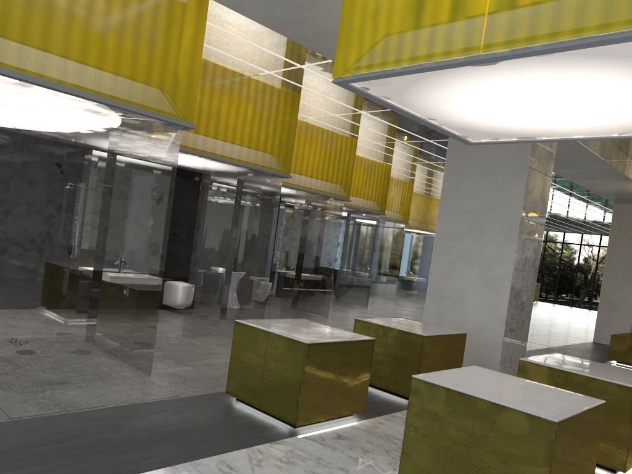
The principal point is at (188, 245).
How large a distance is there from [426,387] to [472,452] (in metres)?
0.68

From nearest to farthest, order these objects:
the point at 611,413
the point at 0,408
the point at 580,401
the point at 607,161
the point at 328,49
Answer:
the point at 580,401 < the point at 0,408 < the point at 611,413 < the point at 328,49 < the point at 607,161

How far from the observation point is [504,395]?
506cm

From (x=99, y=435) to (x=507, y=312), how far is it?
851cm

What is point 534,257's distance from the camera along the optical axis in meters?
10.9

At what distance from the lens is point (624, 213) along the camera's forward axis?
19.8 meters

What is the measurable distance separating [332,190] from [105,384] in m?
11.3

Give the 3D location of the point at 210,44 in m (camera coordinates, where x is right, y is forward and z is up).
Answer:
(0.45, 10.13, 3.85)

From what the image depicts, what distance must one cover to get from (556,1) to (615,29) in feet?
1.66

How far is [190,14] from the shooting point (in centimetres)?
777

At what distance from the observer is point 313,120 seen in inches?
602

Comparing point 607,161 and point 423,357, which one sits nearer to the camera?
point 423,357

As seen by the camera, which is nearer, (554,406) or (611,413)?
(554,406)

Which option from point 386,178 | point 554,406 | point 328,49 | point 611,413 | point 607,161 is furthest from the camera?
point 386,178

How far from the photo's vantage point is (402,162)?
800 inches

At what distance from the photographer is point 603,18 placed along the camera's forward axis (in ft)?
12.8

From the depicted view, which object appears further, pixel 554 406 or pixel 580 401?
pixel 580 401

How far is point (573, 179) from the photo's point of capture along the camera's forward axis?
16.3 m

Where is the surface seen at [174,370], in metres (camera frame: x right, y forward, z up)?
(-0.22, 8.64, -2.06)

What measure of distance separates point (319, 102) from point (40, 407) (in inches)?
404

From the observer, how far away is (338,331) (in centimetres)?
762

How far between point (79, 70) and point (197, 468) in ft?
16.2

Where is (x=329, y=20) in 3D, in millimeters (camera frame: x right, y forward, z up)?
(1905, 7064, 3017)
